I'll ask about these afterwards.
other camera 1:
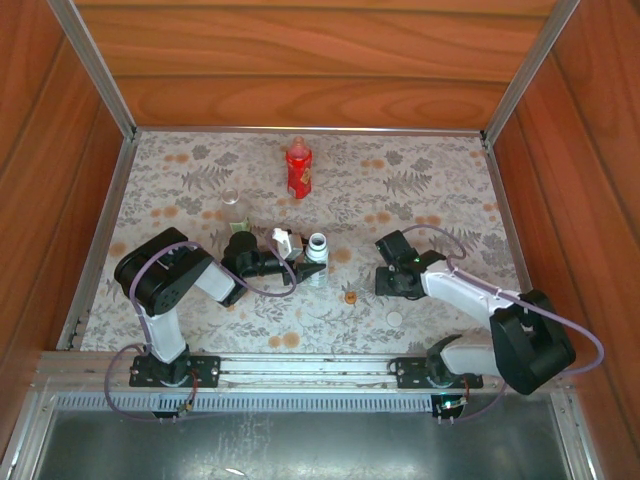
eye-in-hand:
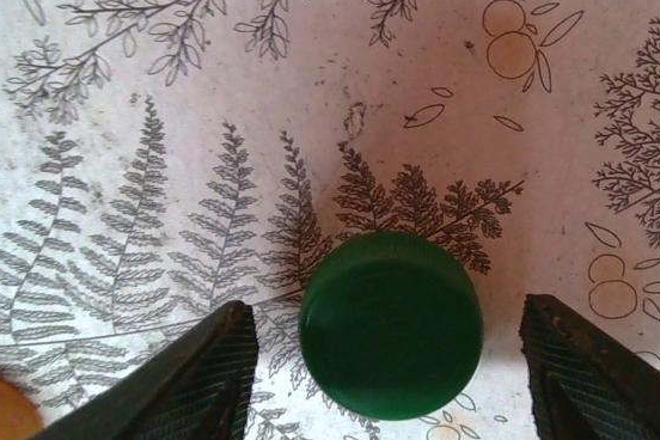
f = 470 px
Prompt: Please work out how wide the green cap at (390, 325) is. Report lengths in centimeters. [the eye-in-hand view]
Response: I'd say 3.7 cm.

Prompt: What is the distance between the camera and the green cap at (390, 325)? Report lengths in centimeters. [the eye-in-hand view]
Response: It's about 9.2 cm away.

